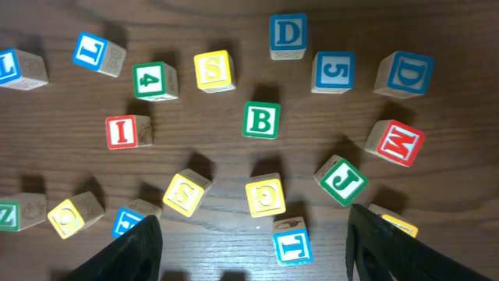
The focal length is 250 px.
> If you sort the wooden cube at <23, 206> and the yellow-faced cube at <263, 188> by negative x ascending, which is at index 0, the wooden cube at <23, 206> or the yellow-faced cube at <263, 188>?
the yellow-faced cube
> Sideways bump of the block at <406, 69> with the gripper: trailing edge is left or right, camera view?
left
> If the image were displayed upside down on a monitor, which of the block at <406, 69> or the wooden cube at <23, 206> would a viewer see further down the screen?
the block
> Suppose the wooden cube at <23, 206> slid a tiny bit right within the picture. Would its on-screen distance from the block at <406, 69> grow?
no
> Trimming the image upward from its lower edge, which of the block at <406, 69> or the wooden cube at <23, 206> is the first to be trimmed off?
the wooden cube
